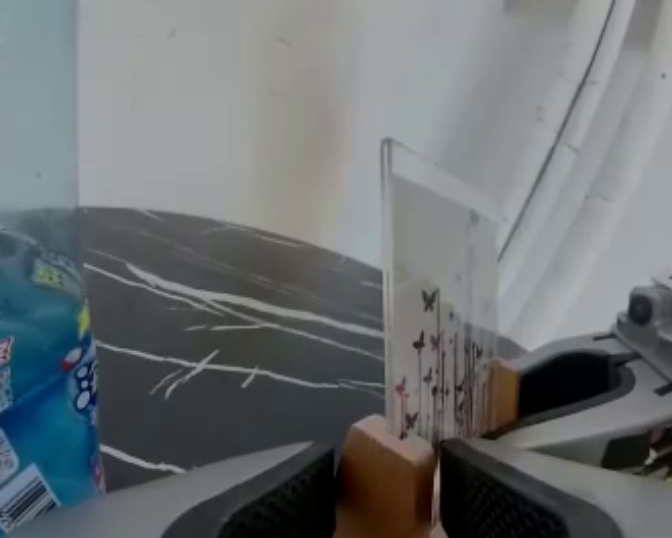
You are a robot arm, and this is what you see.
Q1. Pick the nearer of the surface at 613,398 and the surface at 599,237.
A1. From the camera's viewpoint, the closer of the surface at 613,398 and the surface at 599,237 is the surface at 613,398.

Q2. Pick the nearer of the surface at 455,390 and the surface at 481,512.
A2. From the camera's viewpoint, the closer of the surface at 455,390 and the surface at 481,512 is the surface at 481,512.

Q3. Pick the nearer of the surface at 137,221 and the surface at 497,58.
A3. From the camera's viewpoint, the closer of the surface at 137,221 and the surface at 497,58 is the surface at 137,221.

Q4. How far into the scene is the surface at 247,64, counting from the camera, in millimetres?
A4. The image puts the surface at 247,64 at a depth of 394 mm.

Q5. how far is the surface at 481,512 from the surface at 497,58 in real life
[millimetres]
A5. A straight line from the surface at 497,58 to the surface at 481,512 would be 1043 mm long.

